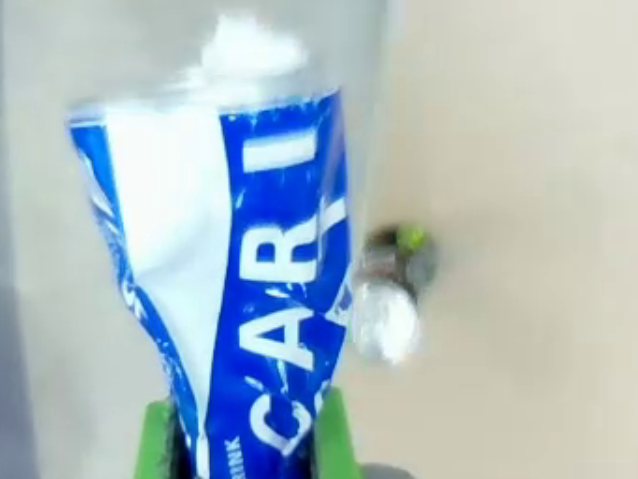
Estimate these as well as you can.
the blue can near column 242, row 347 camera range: 4.5 inches
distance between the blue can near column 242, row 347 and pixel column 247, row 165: 1.2 inches
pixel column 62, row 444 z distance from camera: 72.2 inches
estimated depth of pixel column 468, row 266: 18.3 inches
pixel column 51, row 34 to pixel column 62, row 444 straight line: 45.9 inches
